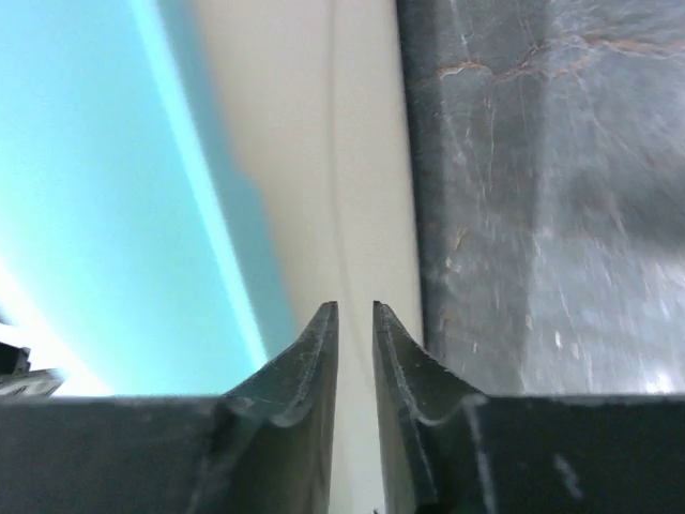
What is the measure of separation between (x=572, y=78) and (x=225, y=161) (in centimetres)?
9.3

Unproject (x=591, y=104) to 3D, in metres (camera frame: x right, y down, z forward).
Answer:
(0.063, -0.039, 0.114)

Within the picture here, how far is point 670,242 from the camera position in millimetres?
109

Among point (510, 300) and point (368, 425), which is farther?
point (368, 425)

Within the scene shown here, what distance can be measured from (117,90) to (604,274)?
139 mm

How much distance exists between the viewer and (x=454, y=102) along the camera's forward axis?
0.520ft

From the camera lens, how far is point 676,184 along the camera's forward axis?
102 mm

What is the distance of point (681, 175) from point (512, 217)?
0.058m

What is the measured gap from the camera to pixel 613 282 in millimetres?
128

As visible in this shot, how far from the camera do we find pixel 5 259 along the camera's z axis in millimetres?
127

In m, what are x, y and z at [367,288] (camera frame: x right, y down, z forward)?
(0.010, 0.013, 0.186)

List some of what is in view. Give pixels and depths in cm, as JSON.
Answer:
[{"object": "teal wall", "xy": [70, 162], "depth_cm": 11.8}]

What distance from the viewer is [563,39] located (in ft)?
0.374

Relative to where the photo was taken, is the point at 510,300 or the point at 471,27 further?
the point at 510,300

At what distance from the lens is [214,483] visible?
3.4cm

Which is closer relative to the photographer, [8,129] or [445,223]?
[8,129]

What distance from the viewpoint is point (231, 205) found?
0.131m

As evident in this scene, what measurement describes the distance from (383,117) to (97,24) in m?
0.092
